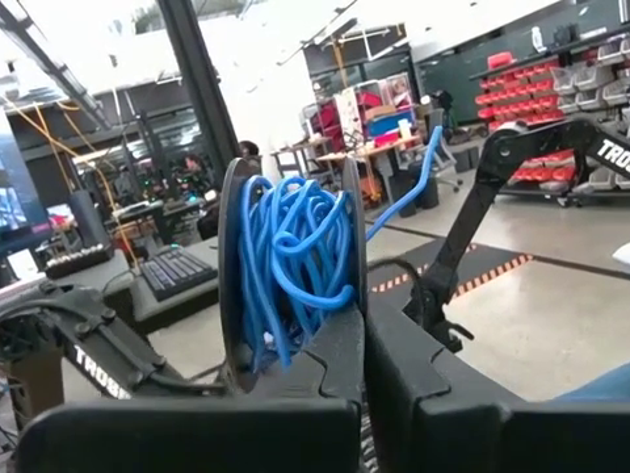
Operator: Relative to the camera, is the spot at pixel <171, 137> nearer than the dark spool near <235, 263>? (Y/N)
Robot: N
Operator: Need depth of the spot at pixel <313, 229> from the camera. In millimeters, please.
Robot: 119 millimeters
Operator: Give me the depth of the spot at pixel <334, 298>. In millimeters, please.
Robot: 102 millimeters
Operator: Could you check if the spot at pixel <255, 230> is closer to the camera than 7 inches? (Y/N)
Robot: Y
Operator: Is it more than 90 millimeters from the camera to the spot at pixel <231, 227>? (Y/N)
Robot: Y
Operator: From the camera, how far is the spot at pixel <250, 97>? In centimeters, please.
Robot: 532.7 centimeters
